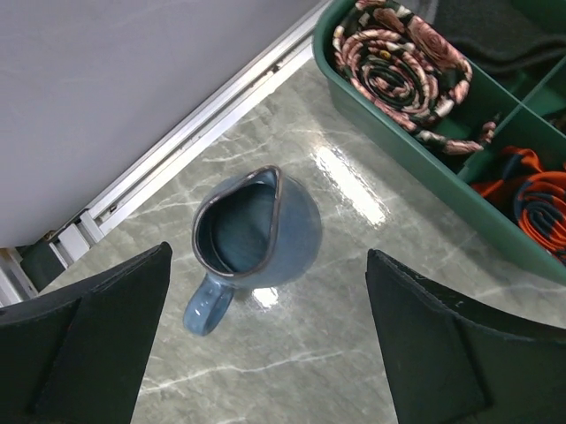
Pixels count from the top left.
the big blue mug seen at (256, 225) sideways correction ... 1.5 cm left
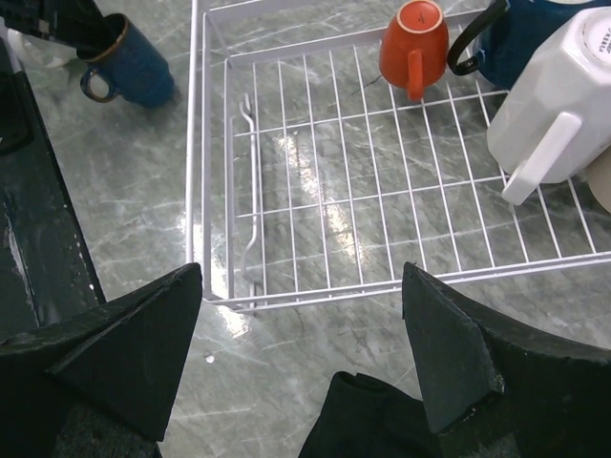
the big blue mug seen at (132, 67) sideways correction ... 18.1 cm left
